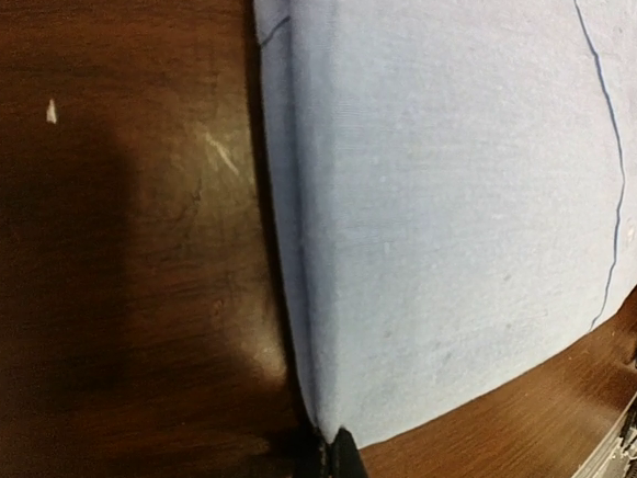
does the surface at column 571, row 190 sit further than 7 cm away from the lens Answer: yes
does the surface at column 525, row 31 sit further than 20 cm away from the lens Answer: no
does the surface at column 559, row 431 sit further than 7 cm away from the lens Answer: yes
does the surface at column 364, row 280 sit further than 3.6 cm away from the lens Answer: yes
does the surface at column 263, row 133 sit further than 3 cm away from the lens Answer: yes
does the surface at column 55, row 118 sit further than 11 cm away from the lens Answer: no
